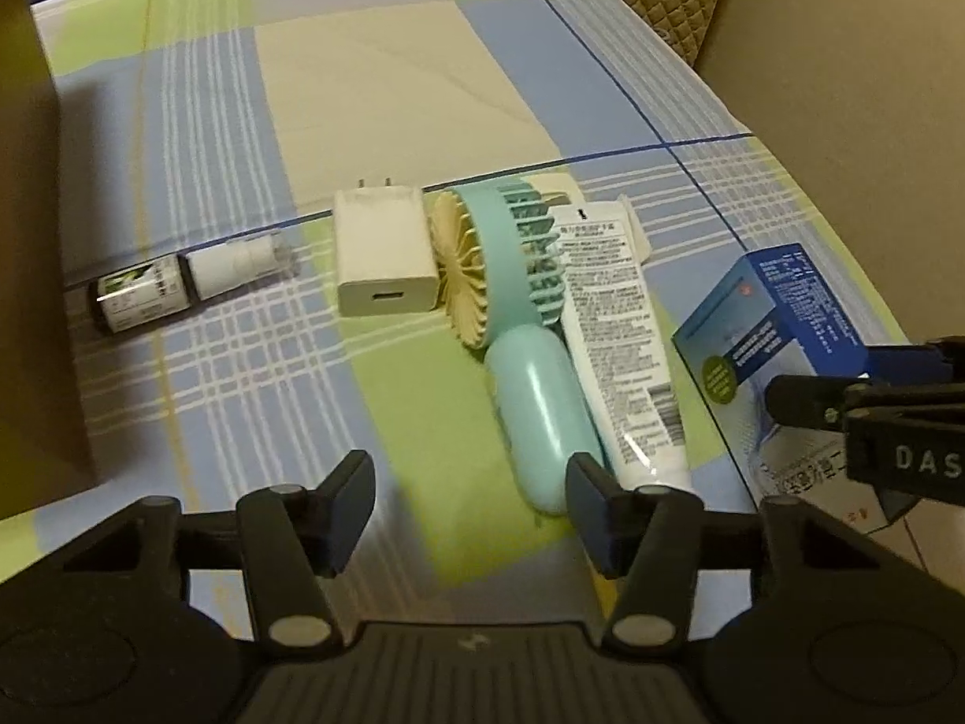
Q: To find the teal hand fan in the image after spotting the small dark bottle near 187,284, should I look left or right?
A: right
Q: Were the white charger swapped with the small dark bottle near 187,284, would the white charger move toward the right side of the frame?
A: no
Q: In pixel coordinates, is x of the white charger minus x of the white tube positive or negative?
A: negative
